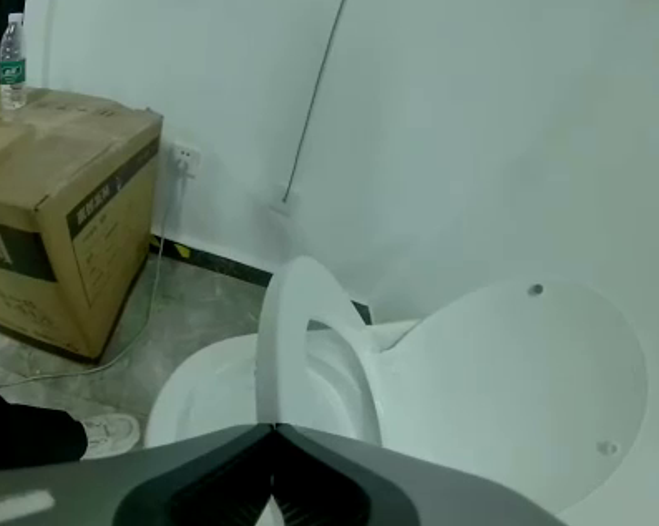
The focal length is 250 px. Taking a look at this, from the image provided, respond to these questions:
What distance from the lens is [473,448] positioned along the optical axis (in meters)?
0.306

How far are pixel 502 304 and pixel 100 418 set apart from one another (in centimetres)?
93.1

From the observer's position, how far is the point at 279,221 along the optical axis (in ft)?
2.844

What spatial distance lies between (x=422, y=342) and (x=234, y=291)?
2.415ft

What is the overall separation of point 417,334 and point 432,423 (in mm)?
166

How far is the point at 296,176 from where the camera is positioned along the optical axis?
77.1 cm

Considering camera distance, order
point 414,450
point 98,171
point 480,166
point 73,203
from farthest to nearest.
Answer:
1. point 480,166
2. point 414,450
3. point 98,171
4. point 73,203

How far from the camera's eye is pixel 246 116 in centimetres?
63.1

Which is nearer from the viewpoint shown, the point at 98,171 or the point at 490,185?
the point at 98,171

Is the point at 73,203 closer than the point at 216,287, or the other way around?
the point at 73,203

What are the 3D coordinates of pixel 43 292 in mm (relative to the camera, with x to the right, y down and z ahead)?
(-498, 29, 270)

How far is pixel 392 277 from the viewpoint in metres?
1.113

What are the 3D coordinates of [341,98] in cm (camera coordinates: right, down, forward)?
(4.4, -43.8, 63.9)

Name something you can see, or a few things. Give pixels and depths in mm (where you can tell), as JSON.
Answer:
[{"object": "bowl", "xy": [190, 387], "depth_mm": 284}, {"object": "seat ring", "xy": [307, 340]}, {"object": "lid", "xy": [527, 387]}]

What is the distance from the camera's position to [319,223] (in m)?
0.892

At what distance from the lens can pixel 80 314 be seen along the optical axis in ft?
1.127

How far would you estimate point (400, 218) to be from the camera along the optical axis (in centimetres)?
91.6

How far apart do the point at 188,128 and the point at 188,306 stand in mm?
577
